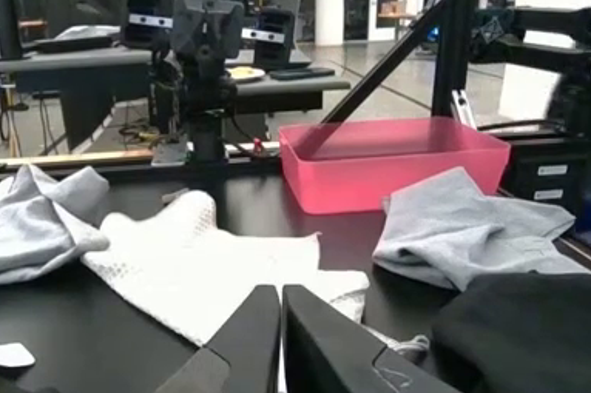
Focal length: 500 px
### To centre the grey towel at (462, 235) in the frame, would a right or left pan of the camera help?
right

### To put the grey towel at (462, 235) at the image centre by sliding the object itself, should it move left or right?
left

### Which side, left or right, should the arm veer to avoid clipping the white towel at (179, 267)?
right

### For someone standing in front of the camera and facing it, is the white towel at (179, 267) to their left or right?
right

